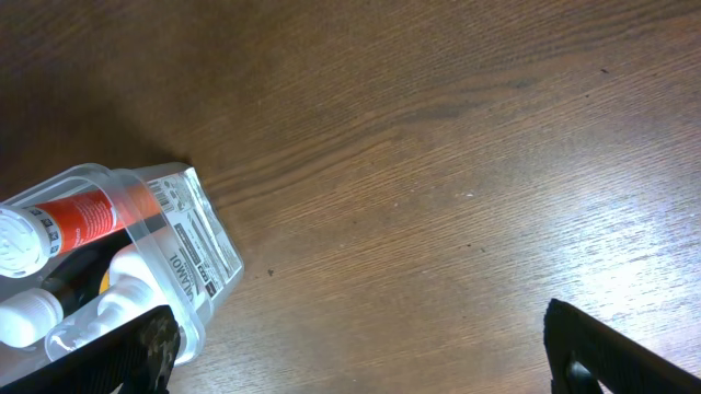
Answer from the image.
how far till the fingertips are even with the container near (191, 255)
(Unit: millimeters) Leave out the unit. 128
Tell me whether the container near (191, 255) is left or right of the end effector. left
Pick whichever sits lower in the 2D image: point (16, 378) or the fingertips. point (16, 378)
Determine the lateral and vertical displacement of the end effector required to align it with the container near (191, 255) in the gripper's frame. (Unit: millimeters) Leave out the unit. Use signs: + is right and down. [-106, 65]
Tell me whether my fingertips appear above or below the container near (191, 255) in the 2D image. below
